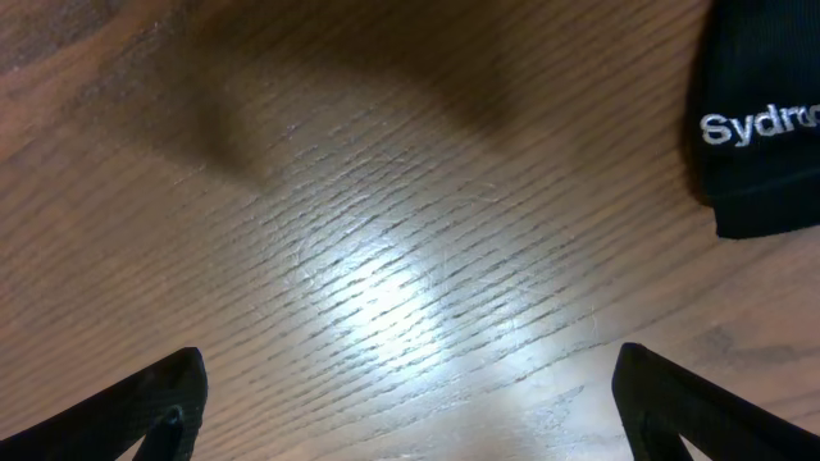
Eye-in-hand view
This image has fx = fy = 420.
**Under 20 centimeters from my fingertips to the black garment at [752, 117]?
[a] Yes [b] No**
[a] Yes

